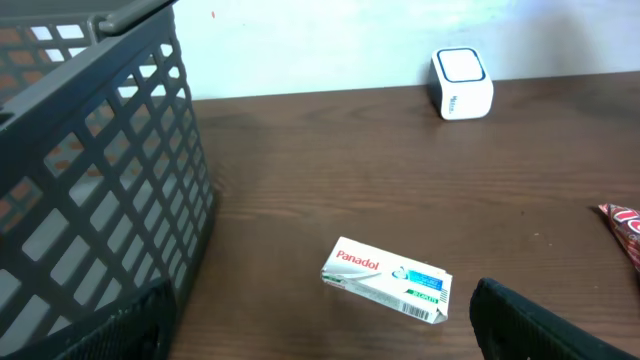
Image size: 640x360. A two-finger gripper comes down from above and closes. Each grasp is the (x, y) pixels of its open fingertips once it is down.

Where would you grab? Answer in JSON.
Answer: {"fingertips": [[387, 324], [408, 256]]}

